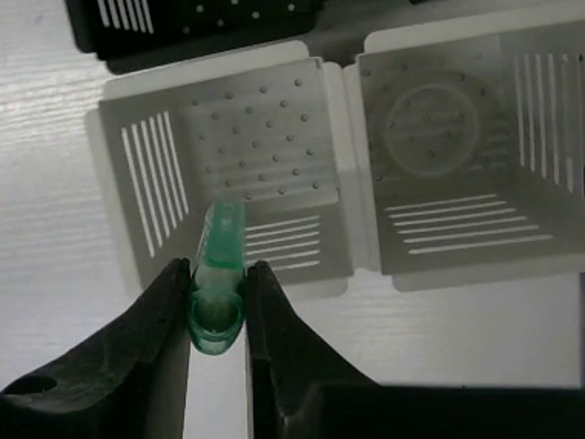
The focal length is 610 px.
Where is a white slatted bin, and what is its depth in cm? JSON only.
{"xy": [493, 117], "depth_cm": 27.9}
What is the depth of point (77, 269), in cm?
32.9
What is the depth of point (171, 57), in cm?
19.2
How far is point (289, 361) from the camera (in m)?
0.085
